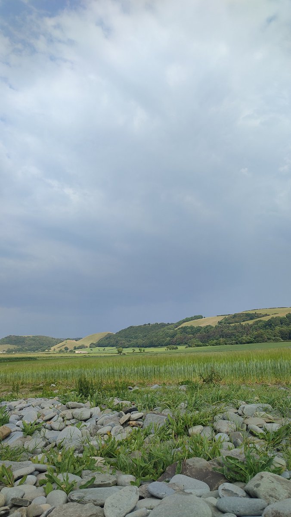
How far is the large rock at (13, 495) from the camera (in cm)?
445.3
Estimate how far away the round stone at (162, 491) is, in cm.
420.7
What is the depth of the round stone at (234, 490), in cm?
399.4
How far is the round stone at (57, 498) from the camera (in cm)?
423.0
